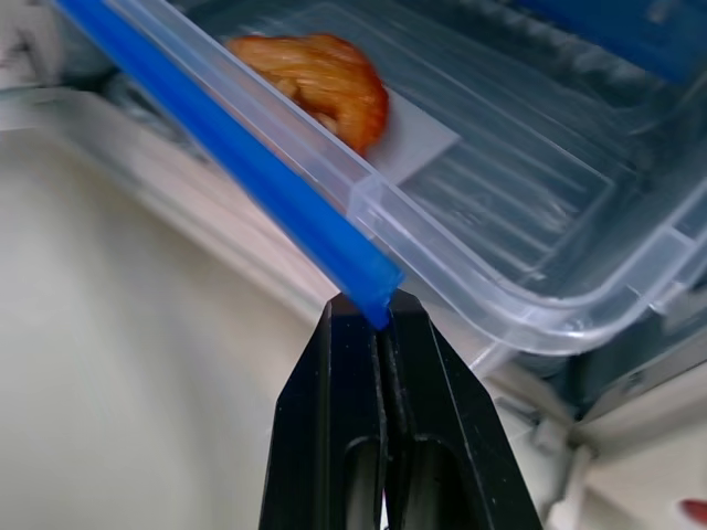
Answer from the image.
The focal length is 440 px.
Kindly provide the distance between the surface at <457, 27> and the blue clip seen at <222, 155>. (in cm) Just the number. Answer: 23.0
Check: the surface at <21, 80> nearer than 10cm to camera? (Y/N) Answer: N.
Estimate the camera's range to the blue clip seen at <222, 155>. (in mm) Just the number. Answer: 97
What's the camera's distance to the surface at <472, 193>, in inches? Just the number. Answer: 8.0
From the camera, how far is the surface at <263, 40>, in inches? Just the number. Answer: 8.0
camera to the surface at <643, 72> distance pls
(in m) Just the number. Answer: 0.239
